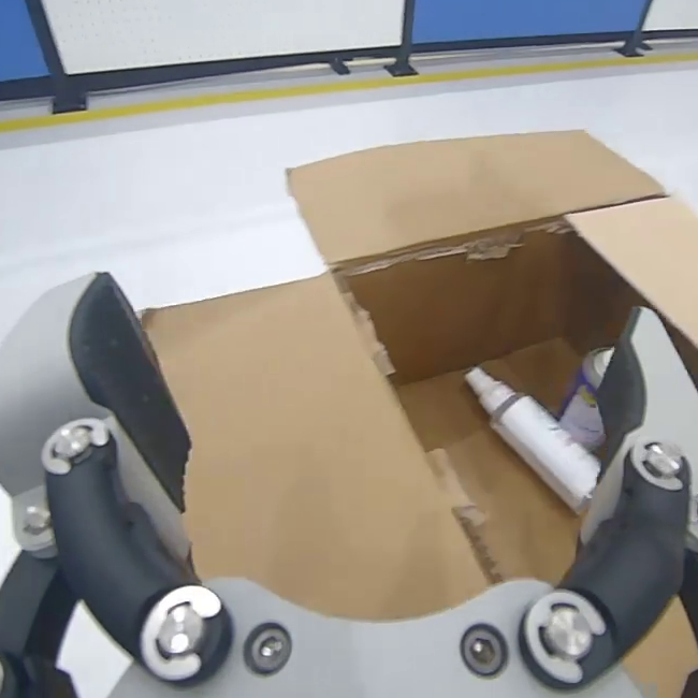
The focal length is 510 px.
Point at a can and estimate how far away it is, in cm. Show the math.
Pixel: (582, 419)
Edges: (579, 444), (587, 355)
Size in the image = sqrt((587 - 579)**2 + (444 - 355)**2) = 89 px
Physical size ~ 6.9 cm
Distance from the camera = focal length * physical size / size in the image = 510 * 6.9 / 89 = 39.5 cm
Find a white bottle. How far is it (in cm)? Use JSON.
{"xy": [520, 419], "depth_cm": 39.4}
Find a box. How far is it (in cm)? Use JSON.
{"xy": [348, 475], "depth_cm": 23.6}
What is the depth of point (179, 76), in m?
2.183
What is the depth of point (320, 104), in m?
2.158
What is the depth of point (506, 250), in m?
0.386
